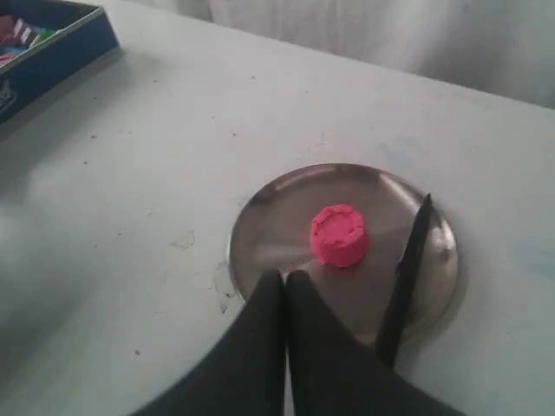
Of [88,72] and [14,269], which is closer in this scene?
[14,269]

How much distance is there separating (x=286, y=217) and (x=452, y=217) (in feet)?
0.668

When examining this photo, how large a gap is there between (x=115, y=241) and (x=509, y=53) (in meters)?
0.643

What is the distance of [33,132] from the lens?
2.407 ft

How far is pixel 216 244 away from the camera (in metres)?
0.533

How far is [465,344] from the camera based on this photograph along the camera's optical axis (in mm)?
419

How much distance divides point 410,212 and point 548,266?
15.3 cm

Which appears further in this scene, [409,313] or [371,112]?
[371,112]

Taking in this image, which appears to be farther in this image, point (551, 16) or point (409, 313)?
point (551, 16)

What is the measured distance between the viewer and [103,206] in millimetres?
598

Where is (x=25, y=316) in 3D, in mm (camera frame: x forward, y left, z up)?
(491, 285, -147)

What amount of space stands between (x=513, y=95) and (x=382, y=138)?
254 millimetres

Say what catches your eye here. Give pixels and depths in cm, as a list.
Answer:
- blue tray (62, 53): 81.2 cm

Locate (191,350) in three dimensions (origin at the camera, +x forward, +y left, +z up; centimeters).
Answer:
(44.5, 8.8, -16.9)

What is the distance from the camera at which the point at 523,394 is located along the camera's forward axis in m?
0.384

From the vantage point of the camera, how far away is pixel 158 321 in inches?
18.55

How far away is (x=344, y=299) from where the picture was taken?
46.2 cm

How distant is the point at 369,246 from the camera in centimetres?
50.6
